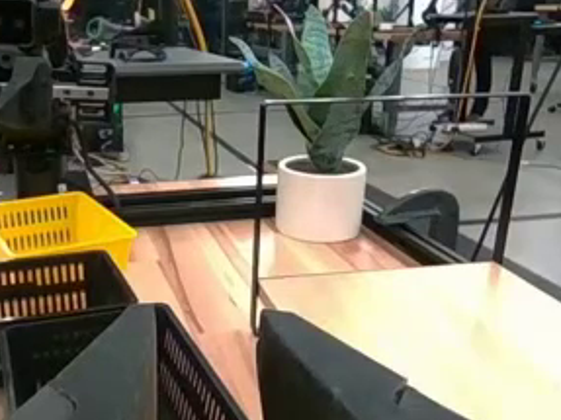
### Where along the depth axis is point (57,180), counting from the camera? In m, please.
0.675 meters from the camera.

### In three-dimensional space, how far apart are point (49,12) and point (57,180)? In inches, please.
Looks like 8.9 inches.

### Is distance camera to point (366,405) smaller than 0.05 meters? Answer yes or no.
no

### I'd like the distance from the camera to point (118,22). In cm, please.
That's 146.3 centimeters.

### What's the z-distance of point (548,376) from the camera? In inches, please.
Depth: 16.1 inches.

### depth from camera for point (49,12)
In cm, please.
Somewhere near 50.0 centimeters.

